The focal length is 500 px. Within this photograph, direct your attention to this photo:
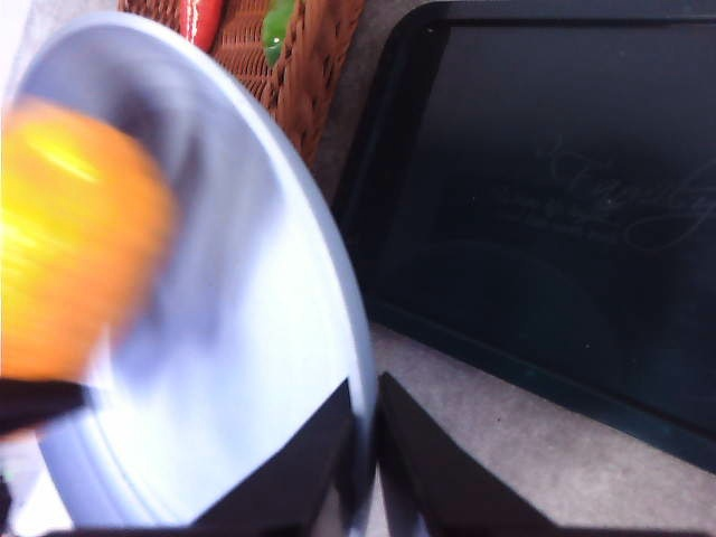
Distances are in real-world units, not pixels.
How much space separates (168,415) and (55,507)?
0.310m

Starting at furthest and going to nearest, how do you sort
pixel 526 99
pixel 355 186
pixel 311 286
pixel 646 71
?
pixel 355 186, pixel 526 99, pixel 646 71, pixel 311 286

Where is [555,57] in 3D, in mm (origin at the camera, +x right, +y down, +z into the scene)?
(80, -89, 215)

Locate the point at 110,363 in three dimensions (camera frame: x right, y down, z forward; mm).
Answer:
(-95, 36, 188)

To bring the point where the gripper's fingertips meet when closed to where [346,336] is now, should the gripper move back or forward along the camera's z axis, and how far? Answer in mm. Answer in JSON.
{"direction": "back", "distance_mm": 33}

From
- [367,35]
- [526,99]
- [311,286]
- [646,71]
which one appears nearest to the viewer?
[311,286]

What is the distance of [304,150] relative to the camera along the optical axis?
10.55 inches

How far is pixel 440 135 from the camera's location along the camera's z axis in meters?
0.243

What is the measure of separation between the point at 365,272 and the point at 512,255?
75 millimetres

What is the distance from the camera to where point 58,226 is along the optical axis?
4.96 inches

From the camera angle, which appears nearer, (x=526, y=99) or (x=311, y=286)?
(x=311, y=286)

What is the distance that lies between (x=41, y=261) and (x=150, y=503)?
93mm

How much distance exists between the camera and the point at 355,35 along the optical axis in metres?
0.292

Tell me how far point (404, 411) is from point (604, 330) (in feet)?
0.391

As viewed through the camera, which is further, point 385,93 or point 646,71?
point 385,93

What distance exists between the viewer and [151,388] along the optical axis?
0.175 m

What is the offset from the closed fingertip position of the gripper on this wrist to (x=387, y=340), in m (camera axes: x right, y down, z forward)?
(0.009, 0.006, 0.120)

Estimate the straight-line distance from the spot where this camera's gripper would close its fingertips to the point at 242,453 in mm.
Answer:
48

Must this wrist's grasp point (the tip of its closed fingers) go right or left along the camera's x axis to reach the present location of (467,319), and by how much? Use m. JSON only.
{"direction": "right", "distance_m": 0.042}

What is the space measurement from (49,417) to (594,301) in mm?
185

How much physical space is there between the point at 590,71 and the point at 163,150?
0.166 m

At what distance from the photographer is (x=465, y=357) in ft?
0.703

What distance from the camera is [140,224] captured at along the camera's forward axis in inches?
5.40

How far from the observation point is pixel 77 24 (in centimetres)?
13.2

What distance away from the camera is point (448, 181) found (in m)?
0.236

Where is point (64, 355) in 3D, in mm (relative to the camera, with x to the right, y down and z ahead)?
(-82, 24, 138)
